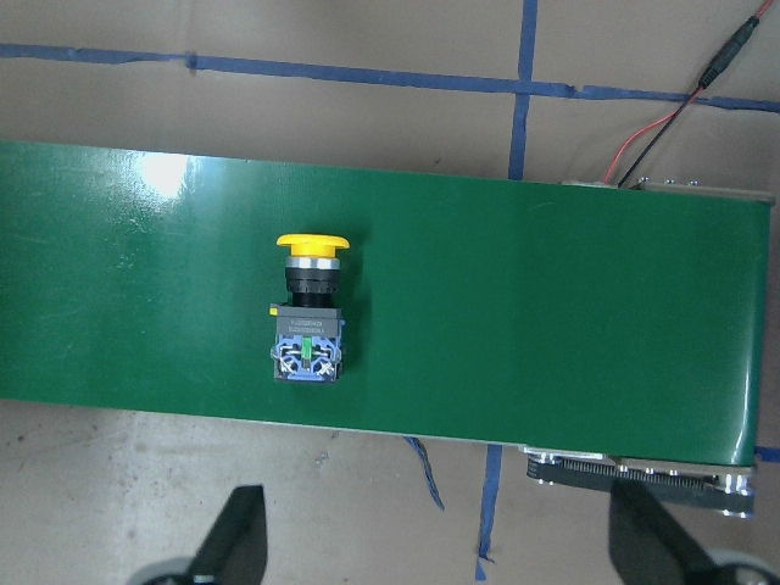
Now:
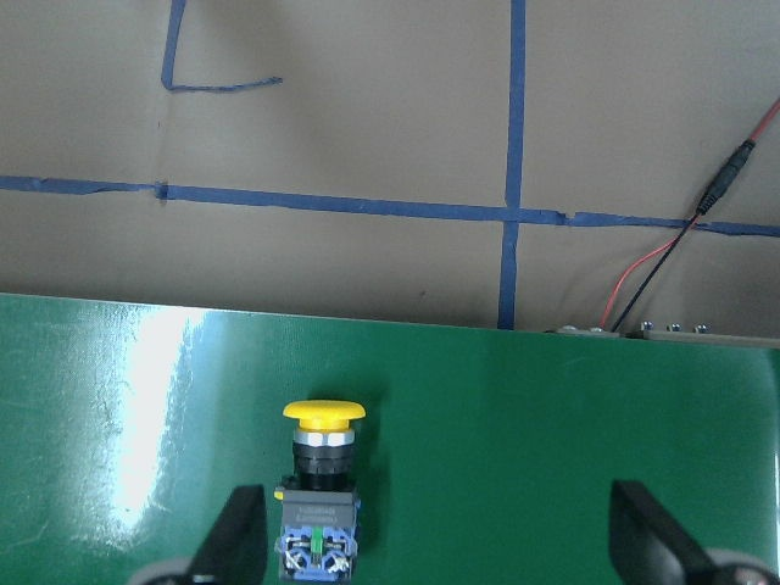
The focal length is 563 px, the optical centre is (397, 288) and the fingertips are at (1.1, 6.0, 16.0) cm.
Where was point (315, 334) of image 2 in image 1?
[305, 180]
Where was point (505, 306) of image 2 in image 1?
[514, 171]
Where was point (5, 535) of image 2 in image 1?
[35, 353]
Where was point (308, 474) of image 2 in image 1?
[299, 293]
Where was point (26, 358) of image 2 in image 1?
[45, 200]
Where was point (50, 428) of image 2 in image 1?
[70, 262]
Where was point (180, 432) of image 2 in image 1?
[185, 265]
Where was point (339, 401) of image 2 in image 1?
[327, 235]
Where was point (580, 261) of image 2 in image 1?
[587, 130]
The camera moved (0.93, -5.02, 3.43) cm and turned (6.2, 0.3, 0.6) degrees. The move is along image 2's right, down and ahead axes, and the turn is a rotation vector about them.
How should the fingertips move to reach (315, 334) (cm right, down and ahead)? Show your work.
Same point in image 1: (305, 180)
Lens distortion: small
Without the rotation = (305, 180) rotated by (-6.2, -0.3, -0.6) degrees = (303, 243)
Disparity in y = 243 − 334 = -91 px
Pixels from centre = 243 − 288 = -45 px
Depth = (focal length × move down − pixels from centre × move ahead) ÷ disparity = (563 × (-5.02) − (-45) × 3.43) ÷ (-91) = (-2826.26 − (-154.35)) ÷ (-91) = -2671.91 ÷ (-91) = 29.4 cm
Right of the camera = (x − centre x) × depth ÷ focal length = (315 − 397) × 29.4 ÷ 563 = -4.3 cm
Down from the camera = (y − centre y) × depth ÷ focal length = (334 − 288) × 29.4 ÷ 563 = 2.4 cm
From the fingertips = (right, down, depth) − fingertips = (-4.3, 2.4, 29.4) − (1.1, 6.0, 16.0) = (-5.4, -3.6, 13.4) cm
If I closed now, would that point be between the fingertips? no
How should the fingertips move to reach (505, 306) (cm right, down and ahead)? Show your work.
Same point in image 1: (514, 171)
Lens distortion: small
Without the rotation = (514, 171) rotated by (-6.2, -0.3, -0.6) degrees = (508, 232)
Disparity in y = 232 − 306 = -74 px
Pixels from centre = 232 − 288 = -56 px
Depth = (focal length × move down − pixels from centre × move ahead) ÷ disparity = (563 × (-5.02) − (-56) × 3.43) ÷ (-74) = (-2826.26 − (-192.08)) ÷ (-74) = -2634.18 ÷ (-74) = 35.6 cm
Right of the camera = (x − centre x) × depth ÷ focal length = (505 − 397) × 35.6 ÷ 563 = 6.8 cm
Down from the camera = (y − centre y) × depth ÷ focal length = (306 − 288) × 35.6 ÷ 563 = 1.1 cm
From the fingertips = (right, down, depth) − fingertips = (6.8, 1.1, 35.6) − (1.1, 6.0, 16.0) = (5.7, -4.9, 19.6) cm
If I closed now, would that point be between the fingertips? no
